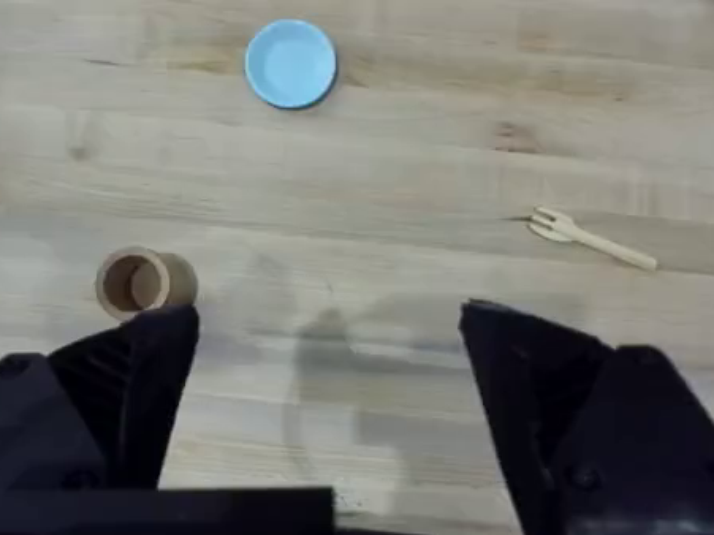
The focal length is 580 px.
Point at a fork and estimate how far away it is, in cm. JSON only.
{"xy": [591, 239], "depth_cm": 49.7}
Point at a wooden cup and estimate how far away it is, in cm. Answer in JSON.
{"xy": [141, 284], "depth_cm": 47.8}
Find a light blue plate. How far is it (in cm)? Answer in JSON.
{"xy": [292, 64], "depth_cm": 50.9}
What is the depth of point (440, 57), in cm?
51.4
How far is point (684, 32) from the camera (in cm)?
51.5
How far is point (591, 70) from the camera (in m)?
0.512
